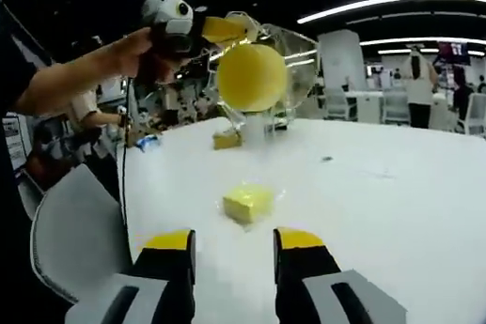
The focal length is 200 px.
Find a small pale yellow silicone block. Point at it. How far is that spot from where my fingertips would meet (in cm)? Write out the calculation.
Where the fingertips would meet: at (250, 224), depth ~ 12.8 cm
Small pale yellow silicone block: at (248, 202), depth ~ 36.5 cm
Forward = object depth - fingertip depth = 36.5 - 12.8 = 23.7 cm
Right of the fingertips ~ 1.7 cm
Down from the fingertips ~ 5.6 cm
Distance = sqrt(forward**2 + right**2 + down**2) = sqrt(23.7**2 + 1.7**2 + 5.6**2) = 24.4 cm
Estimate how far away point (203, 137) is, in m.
1.268
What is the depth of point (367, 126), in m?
0.875
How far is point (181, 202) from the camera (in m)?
0.485
